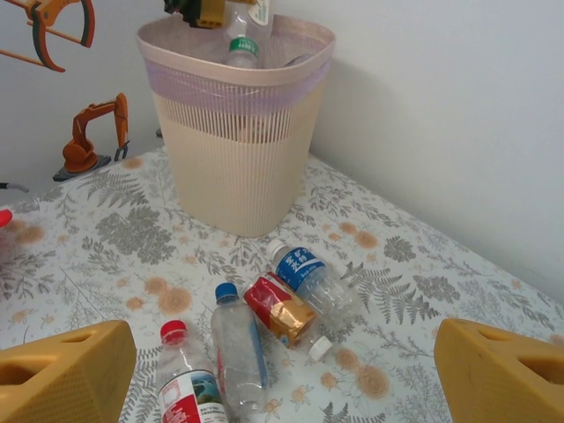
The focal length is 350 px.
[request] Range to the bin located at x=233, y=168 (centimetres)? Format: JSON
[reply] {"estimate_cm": 50.0}
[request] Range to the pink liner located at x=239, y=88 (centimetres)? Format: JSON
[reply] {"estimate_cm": 40.6}
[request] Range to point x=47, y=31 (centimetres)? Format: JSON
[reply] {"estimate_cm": 59.1}
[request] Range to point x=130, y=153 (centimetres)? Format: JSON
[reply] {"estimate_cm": 83.7}
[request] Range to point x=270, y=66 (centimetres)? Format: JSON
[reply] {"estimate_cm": 63.7}
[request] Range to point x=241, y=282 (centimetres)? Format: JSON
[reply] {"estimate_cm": 53.7}
